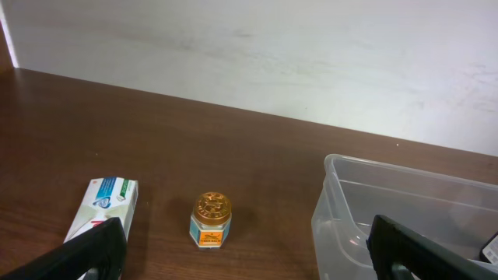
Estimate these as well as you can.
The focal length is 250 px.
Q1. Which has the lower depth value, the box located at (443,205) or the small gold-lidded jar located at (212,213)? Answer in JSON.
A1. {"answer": "small gold-lidded jar"}

